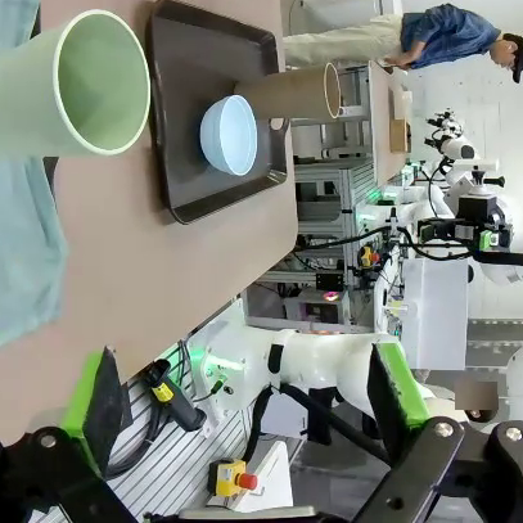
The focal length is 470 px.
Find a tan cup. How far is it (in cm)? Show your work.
Location: (288, 93)
Endpoints: (284, 72), (292, 120)
Size in the image = √((292 − 284)² + (120 − 72)²) = 49 px
Real size ≈ 7.7 cm
Distance = focal length × real size / size in the image = 470 × 7.7 / 49 = 73.9 cm
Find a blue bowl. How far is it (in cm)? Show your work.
Location: (230, 134)
Endpoints: (228, 97), (228, 174)
Size in the image = 174 − 97 = 77 px
Real size ≈ 10.5 cm
Distance = focal length × real size / size in the image = 470 × 10.5 / 77 = 64.1 cm
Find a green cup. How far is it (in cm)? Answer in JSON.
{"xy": [45, 86], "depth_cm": 22.0}
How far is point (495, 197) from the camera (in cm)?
70.7
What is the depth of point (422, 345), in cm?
230.2
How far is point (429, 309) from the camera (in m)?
2.381
